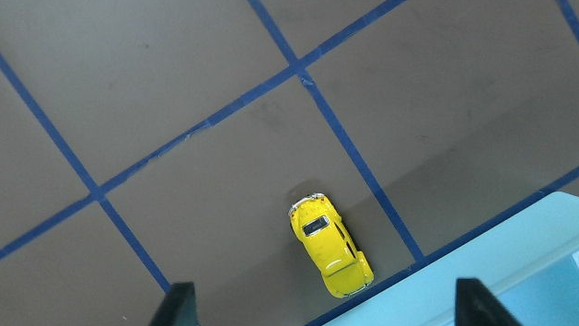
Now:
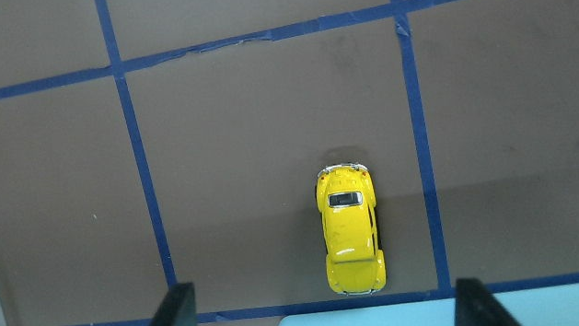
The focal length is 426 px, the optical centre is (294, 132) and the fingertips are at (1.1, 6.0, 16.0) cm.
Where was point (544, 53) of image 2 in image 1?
[416, 59]
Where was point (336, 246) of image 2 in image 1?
[323, 263]
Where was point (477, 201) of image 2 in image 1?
[415, 184]
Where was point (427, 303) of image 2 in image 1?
[412, 276]
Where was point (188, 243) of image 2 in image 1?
[209, 307]
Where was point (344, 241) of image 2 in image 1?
[327, 257]
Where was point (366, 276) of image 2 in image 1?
[356, 276]
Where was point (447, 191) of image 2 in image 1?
[391, 185]
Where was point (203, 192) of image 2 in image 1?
[205, 262]
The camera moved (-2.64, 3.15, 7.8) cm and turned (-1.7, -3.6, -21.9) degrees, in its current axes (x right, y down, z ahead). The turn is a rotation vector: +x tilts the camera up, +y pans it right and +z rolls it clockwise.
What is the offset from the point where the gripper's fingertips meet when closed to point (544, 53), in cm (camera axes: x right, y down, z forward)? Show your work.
Same point in image 1: (416, 59)
Lens distortion: small
Without the rotation = (416, 59) rotated by (1.7, 3.6, 21.9) degrees = (467, 102)
Shift in x = 467 - 544 = -77 px
Pixels from centre = 467 - 294 = 173 px
Depth = (focal length * move right - pixels from centre * move ahead) / shift = (426 * (-2.64) - 173 * 7.8) / (-77) = (-1124.64 - 1349.4) / (-77) = -2474.04 / (-77) = 32.1 cm
Right of the camera = (x - centre x) * depth / focal length = (544 - 294) * 32.1 / 426 = 18.8 cm
Down from the camera = (y - centre y) * depth / focal length = (53 - 132) * 32.1 / 426 = -6.0 cm
From the fingertips = (right, down, depth) - fingertips = (18.8, -6.0, 32.1) - (1.1, 6.0, 16.0) = (17.7, -12.0, 16.1) cm
Between the fingers? no
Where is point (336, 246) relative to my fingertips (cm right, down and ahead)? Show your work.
Same point in image 1: (323, 263)
Lens distortion: small
Without the rotation = (323, 263) rotated by (1.7, 3.6, 21.9) degrees = (301, 256)
Shift in x = 301 - 336 = -35 px
Pixels from centre = 301 - 294 = 7 px
Depth = (focal length * move right - pixels from centre * move ahead) / shift = (426 * (-2.64) - 7 * 7.8) / (-35) = (-1124.64 - 54.6) / (-35) = -1179.24 / (-35) = 33.7 cm
Right of the camera = (x - centre x) * depth / focal length = (336 - 294) * 33.7 / 426 = 3.3 cm
Down from the camera = (y - centre y) * depth / focal length = (246 - 132) * 33.7 / 426 = 9.0 cm
From the fingertips = (right, down, depth) - fingertips = (3.3, 9.0, 33.7) - (1.1, 6.0, 16.0) = (2.2, 3.0, 17.7) cm
Between the fingers? no
